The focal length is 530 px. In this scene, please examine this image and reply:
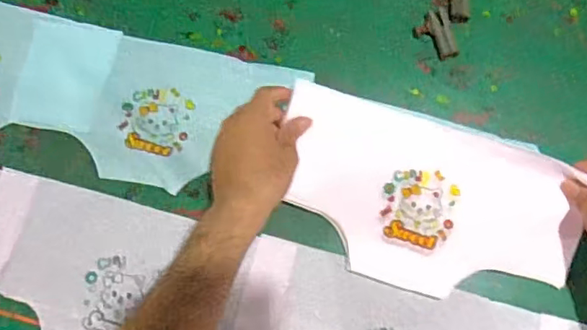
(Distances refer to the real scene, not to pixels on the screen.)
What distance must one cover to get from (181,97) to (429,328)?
363 mm

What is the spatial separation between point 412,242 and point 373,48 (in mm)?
221

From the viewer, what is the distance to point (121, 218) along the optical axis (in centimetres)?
58.9

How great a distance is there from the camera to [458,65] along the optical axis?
580 mm

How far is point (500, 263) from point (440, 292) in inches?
2.76

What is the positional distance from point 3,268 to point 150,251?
152 mm

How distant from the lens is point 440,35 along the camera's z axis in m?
0.582

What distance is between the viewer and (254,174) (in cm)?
48.7

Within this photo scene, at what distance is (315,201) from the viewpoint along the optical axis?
557 millimetres

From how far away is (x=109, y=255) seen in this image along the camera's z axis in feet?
1.921

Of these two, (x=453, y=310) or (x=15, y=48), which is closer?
(x=453, y=310)

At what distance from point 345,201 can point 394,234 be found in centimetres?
6.1

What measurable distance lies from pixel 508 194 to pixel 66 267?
0.464 m

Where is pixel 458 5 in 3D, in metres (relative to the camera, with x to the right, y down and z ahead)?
(0.187, -0.180, 0.582)

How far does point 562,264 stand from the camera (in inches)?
20.64

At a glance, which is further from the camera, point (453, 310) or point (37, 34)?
point (37, 34)

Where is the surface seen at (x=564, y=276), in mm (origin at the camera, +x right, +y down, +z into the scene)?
(276, 113, 524)

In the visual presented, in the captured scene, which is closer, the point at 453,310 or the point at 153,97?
the point at 453,310

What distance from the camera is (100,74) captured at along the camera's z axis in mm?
611

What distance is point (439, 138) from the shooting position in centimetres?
54.7

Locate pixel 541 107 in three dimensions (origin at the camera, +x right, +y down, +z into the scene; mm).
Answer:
(275, -63, 564)
